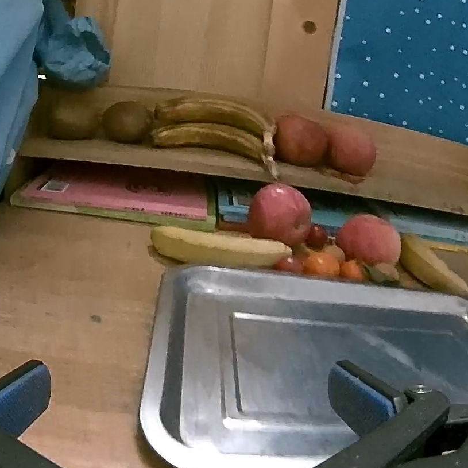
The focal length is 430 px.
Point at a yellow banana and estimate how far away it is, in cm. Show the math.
Pixel: (195, 247)
Edges: (151, 241), (285, 257)
Size in pixels = sqrt((285 - 151)^2 + (257 - 241)^2) = 135 px
Actual size ≈ 11.9 cm
Depth = focal length * actual size / size in pixels = 430 * 11.9 / 135 = 37.9 cm
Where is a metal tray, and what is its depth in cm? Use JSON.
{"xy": [243, 351], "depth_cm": 27.7}
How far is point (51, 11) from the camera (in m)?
0.522
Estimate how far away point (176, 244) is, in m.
0.372
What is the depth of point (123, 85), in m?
0.538
